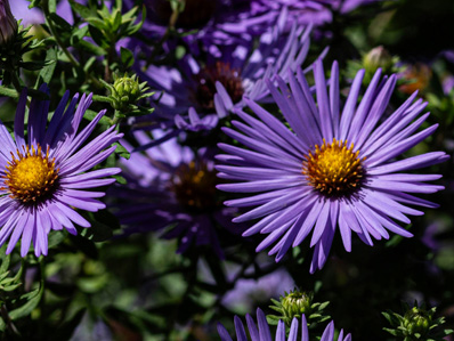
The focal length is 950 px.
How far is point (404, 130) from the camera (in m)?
0.155
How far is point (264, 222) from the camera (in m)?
0.146
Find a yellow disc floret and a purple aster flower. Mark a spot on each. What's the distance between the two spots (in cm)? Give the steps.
Yellow disc floret: at (333, 168), depth: about 15.9 cm
Purple aster flower: at (329, 164), depth: about 16.0 cm
Gap across the image: about 0.1 cm
Depth gap = 16.0 - 15.9 = 0.1 cm
Straight-line distance = sqrt(gap across the image^2 + depth gap^2) = sqrt(0.1^2 + 0.1^2) = 0.1 cm
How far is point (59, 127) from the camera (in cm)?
15.3
